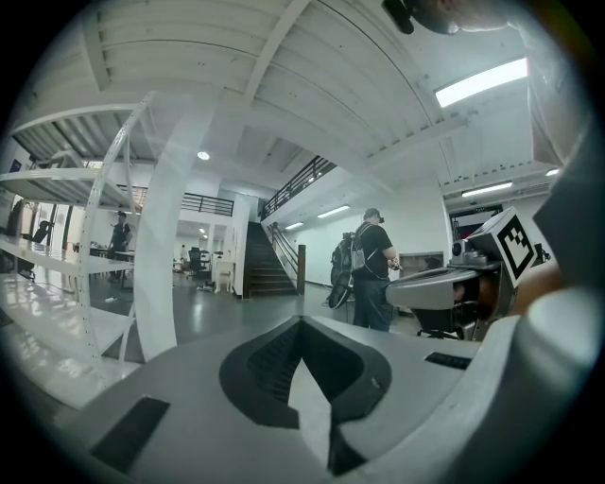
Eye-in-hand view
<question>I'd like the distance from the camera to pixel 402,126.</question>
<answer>138.6cm or so.</answer>
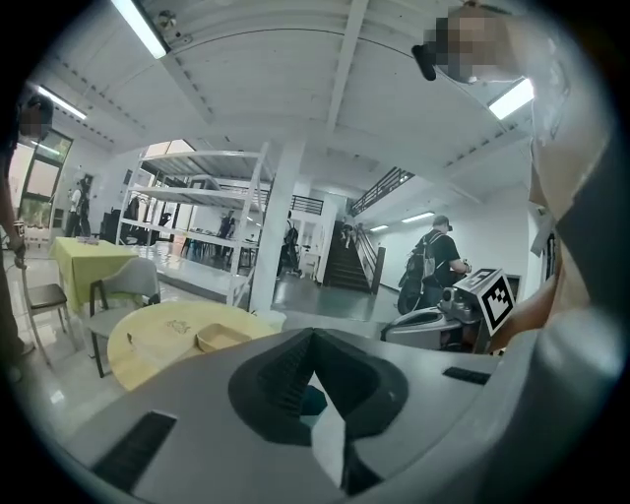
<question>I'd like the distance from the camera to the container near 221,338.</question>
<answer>42.3cm or so.</answer>
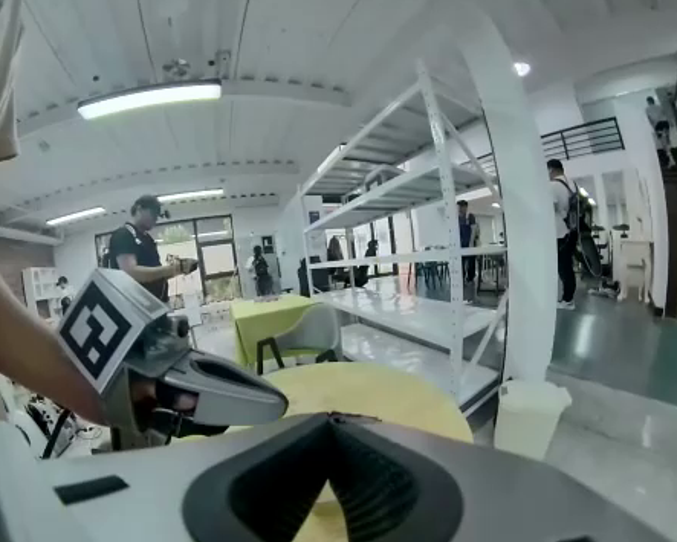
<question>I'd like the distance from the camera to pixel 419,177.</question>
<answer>114.4cm or so.</answer>
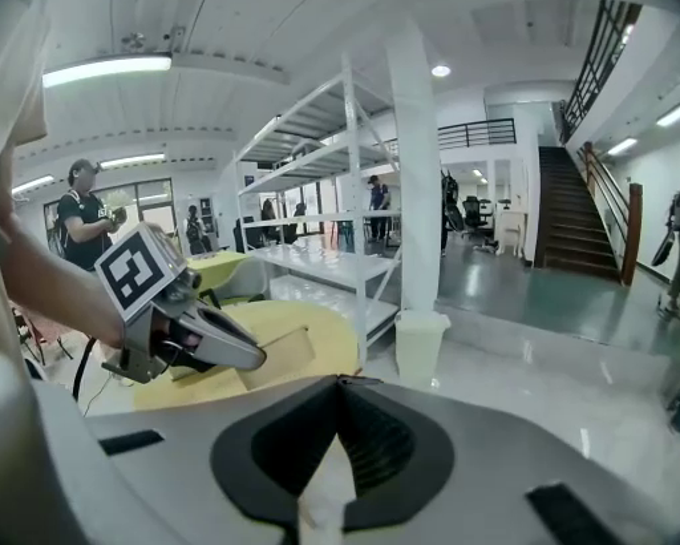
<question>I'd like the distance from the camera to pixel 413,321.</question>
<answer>112.5cm or so.</answer>
